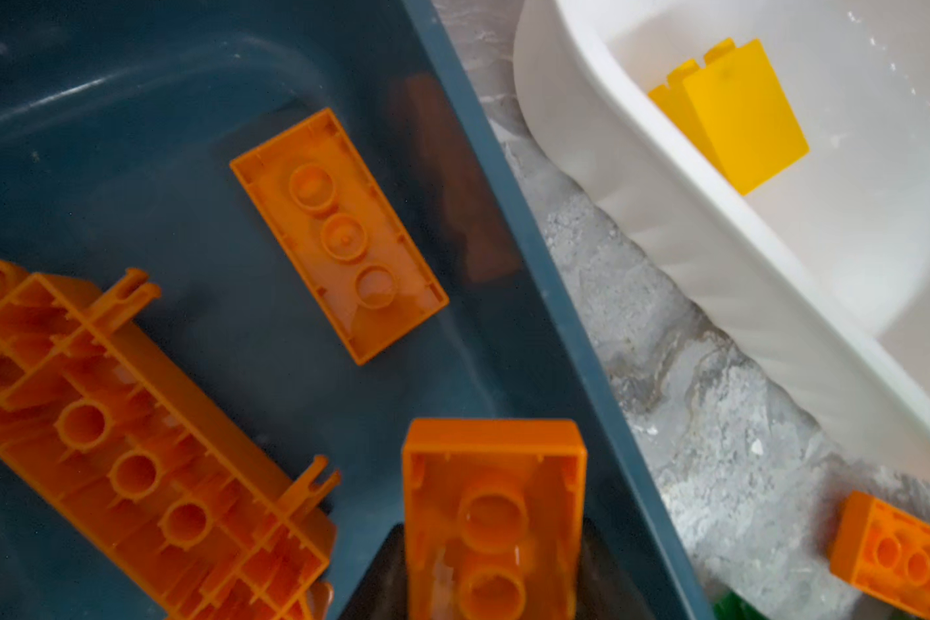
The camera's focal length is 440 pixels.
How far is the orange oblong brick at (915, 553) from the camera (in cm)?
16.5
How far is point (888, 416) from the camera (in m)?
0.121
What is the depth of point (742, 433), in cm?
17.2
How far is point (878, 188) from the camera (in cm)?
19.1
